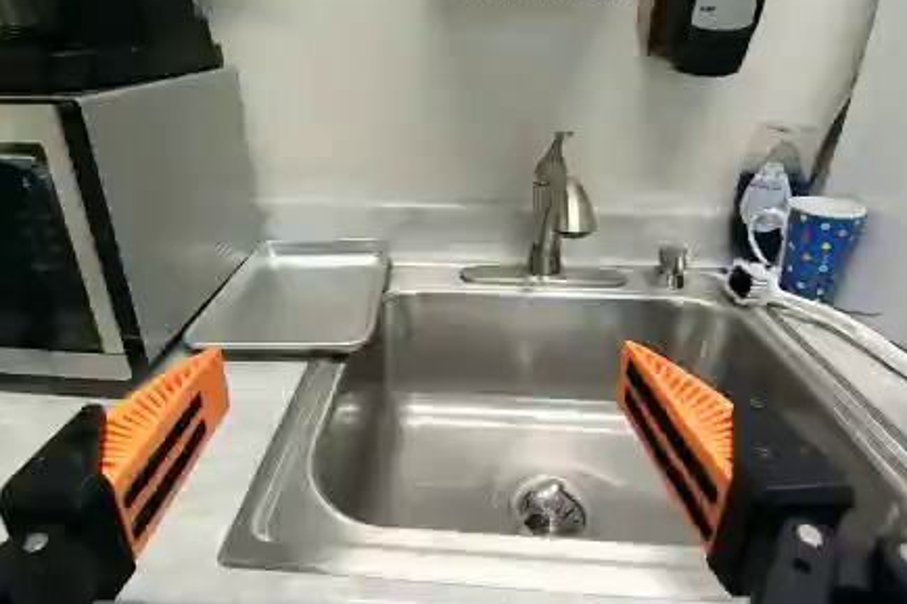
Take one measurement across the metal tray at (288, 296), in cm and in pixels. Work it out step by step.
Physical size ≈ 23.5 cm
Edges: (218, 296), (381, 296)
Apparent size = 381 − 218 = 163 px
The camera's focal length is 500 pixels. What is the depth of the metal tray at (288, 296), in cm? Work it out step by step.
Depth = focal length × physical size / apparent size = 500 × 23.5 / 163 = 72.1 cm
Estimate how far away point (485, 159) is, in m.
0.851
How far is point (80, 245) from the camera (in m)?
0.475
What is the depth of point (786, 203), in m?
0.732
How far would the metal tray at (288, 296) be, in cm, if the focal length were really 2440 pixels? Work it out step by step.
Depth = focal length × physical size / apparent size = 2440 × 23.5 / 163 = 351.8 cm
